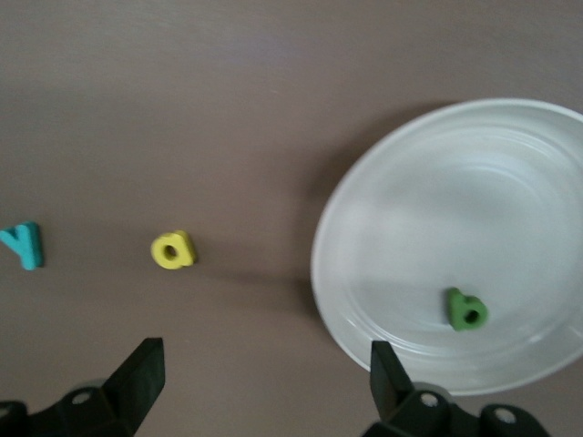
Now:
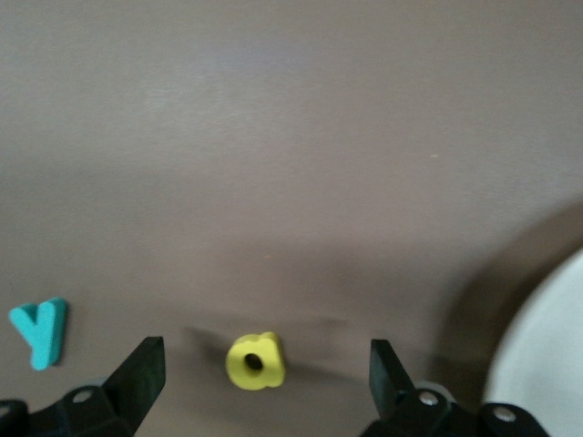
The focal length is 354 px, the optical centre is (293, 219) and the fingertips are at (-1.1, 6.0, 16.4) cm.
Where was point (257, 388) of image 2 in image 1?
[175, 267]
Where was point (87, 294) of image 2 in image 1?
[50, 216]
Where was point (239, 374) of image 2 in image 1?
[161, 259]
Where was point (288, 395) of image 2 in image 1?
[198, 271]
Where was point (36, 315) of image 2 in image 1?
[16, 234]
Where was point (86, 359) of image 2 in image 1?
[61, 260]
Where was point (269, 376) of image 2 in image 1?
[182, 259]
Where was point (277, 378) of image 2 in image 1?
[188, 260]
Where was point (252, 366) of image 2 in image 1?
[170, 253]
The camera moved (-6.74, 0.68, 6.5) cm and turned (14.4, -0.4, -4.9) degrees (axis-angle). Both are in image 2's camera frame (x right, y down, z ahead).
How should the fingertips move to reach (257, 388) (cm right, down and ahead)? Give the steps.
Match in image 1: (175, 267)
Lens distortion: small
With the camera's turn undone = (175, 267) rotated by (-14.4, 0.4, 4.9) degrees = (162, 351)
Disparity in x = 162 - 257 = -95 px
Pixels from centre = 162 - 293 = -131 px
Depth = (focal length · move right - pixels from centre · move ahead) / disparity = (354 · (-6.74) - (-131) · 6.5) / (-95) = (-2385.96 - (-851.5)) / (-95) = -1534.46 / (-95) = 16.2 cm
Right of the camera = (x - centre x) · depth / focal length = (257 - 293) · 16.2 / 354 = -1.6 cm
Down from the camera = (y - centre y) · depth / focal length = (388 - 219) · 16.2 / 354 = 7.7 cm
From the fingertips = (right, down, depth) - fingertips = (-1.6, 7.7, 16.2) - (-1.1, 6.0, 16.4) = (-0.5, 1.7, -0.2) cm
Between the fingers? maybe
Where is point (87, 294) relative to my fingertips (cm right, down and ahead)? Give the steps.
Match in image 1: (50, 216)
Lens distortion: too large to triangulate
Estimated depth ≈ 17.4 cm
Right of the camera = (x - centre x) · depth / focal length = (87 - 293) · 17.4 / 354 = -10.1 cm
Down from the camera = (y - centre y) · depth / focal length = (294 - 219) · 17.4 / 354 = 3.7 cm
From the fingertips = (right, down, depth) - fingertips = (-10.1, 3.7, 17.4) - (-1.1, 6.0, 16.4) = (-9.0, -2.3, 1.0) cm
Between the fingers? no
